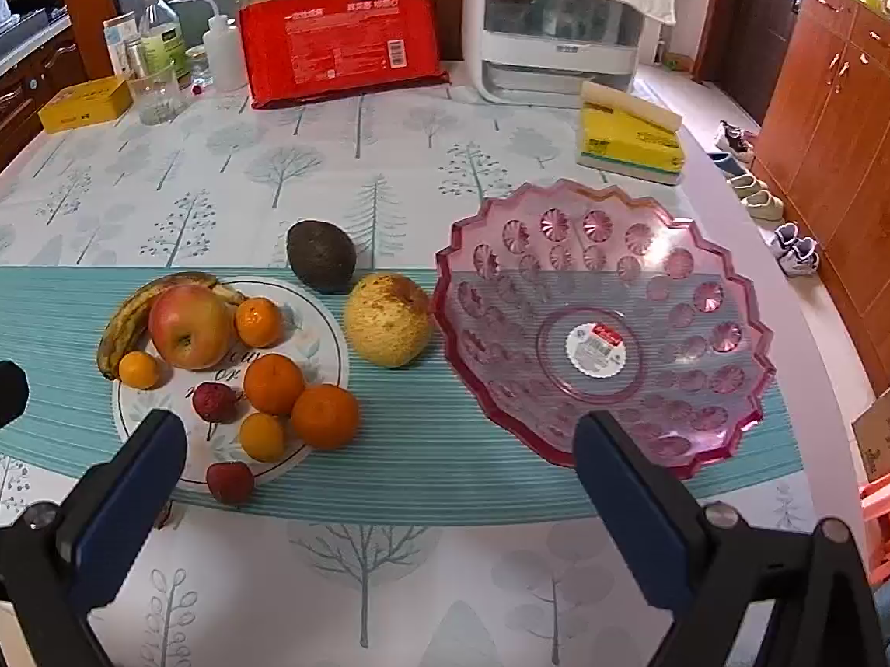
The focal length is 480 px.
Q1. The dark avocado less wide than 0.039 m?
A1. no

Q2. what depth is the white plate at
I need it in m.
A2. Estimated at 0.375 m.

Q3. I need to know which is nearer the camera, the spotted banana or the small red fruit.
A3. The small red fruit, by the look of it.

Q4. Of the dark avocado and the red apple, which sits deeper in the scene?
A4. The dark avocado is further away.

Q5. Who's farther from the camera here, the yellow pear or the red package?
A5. the red package

